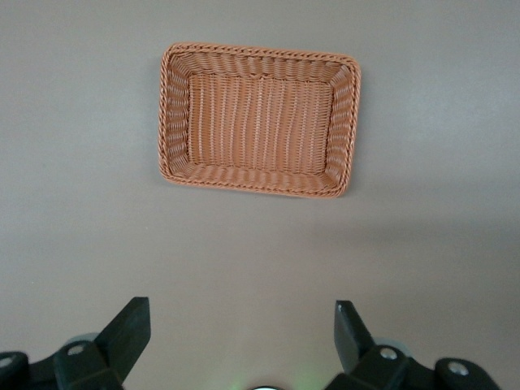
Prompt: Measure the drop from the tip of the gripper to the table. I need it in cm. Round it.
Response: 47 cm.

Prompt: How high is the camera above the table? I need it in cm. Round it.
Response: 62 cm.

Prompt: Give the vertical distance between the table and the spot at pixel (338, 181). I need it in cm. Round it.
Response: 5 cm.

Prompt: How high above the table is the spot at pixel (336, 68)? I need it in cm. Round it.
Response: 4 cm.

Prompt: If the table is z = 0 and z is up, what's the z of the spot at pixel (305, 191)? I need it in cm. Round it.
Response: 6 cm.

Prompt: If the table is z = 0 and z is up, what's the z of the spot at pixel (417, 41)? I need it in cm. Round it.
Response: 0 cm.

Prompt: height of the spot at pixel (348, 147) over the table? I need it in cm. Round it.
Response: 6 cm.

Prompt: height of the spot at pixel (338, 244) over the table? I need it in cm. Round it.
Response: 0 cm.

